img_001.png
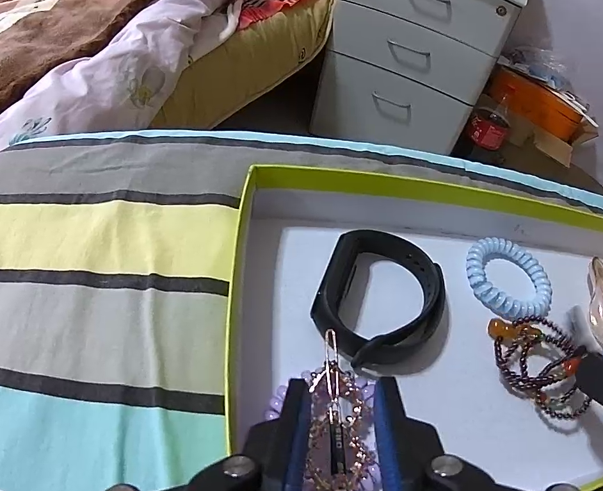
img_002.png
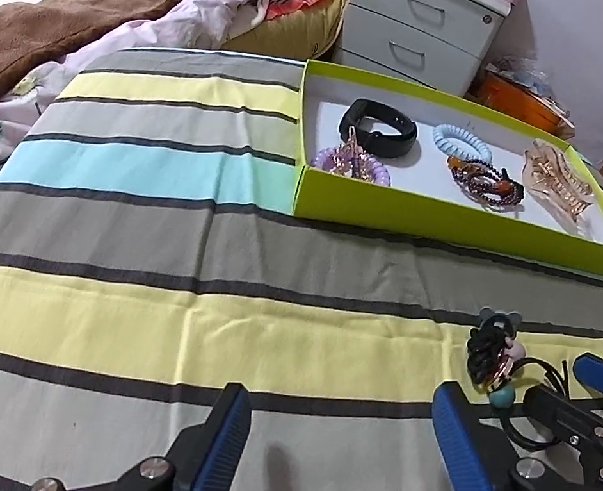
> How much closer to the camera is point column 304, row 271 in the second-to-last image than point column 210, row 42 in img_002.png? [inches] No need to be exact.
16 inches.
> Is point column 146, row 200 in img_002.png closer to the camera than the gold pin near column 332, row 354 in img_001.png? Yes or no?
No.
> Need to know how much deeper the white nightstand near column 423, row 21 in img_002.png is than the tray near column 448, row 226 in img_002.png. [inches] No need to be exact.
26 inches.
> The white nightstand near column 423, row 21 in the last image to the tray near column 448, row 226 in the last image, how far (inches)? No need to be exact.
36 inches.
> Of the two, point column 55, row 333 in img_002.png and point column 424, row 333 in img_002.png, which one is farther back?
Point column 424, row 333 in img_002.png.
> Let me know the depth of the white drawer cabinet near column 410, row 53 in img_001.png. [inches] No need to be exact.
32 inches.
